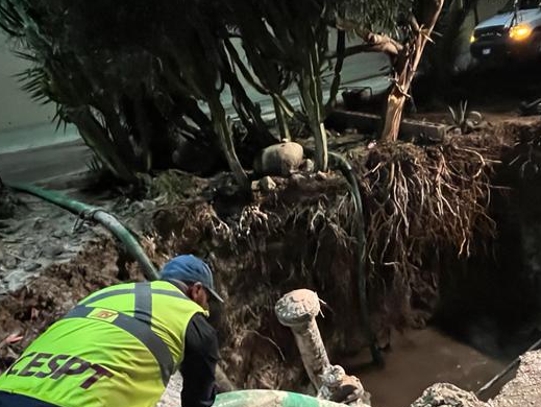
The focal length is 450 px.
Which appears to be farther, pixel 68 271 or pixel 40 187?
pixel 40 187

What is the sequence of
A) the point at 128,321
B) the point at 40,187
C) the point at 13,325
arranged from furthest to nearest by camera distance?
1. the point at 40,187
2. the point at 13,325
3. the point at 128,321

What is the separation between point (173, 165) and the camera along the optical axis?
4.89 m

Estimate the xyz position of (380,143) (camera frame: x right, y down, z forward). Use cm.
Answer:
(118, -61, 456)

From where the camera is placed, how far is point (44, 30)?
3649mm

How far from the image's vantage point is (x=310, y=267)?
439 cm

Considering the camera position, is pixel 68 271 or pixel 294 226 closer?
pixel 68 271

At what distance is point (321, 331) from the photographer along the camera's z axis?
4.66 m

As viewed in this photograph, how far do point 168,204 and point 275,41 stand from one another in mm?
1653

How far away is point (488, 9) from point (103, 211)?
27.7ft

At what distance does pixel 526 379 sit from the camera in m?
1.73

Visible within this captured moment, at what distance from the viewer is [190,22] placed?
344 cm

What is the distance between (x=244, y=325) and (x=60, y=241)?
5.51 feet

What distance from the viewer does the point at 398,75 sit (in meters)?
4.44

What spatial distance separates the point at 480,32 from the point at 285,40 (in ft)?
13.5

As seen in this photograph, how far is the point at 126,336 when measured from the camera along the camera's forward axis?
1.52 metres

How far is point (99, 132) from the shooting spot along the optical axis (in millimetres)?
4212

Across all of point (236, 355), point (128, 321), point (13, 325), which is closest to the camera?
point (128, 321)

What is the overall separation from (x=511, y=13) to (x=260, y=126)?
4624 millimetres

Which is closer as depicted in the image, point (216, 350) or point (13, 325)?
point (216, 350)

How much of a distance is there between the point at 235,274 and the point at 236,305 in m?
0.30

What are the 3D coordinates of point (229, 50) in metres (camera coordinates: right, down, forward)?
(-0.34, -1.41, 4.38)

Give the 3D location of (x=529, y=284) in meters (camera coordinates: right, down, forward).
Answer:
(2.91, 0.91, 4.58)
